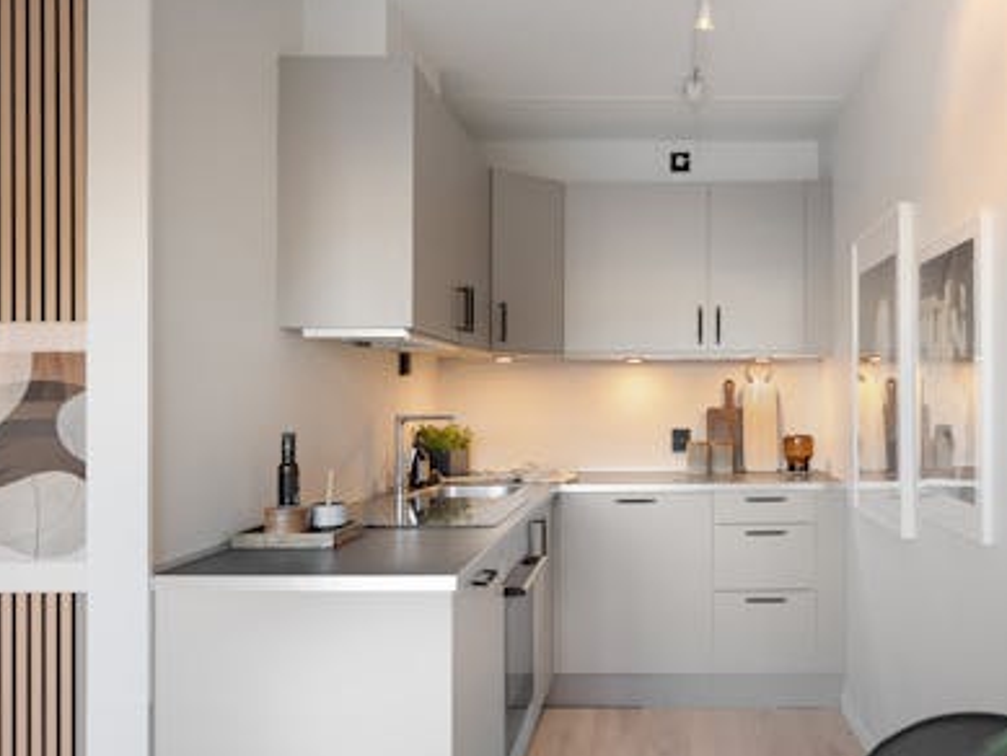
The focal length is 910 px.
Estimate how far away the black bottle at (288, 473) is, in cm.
244.9
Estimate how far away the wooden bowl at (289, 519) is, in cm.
237.1
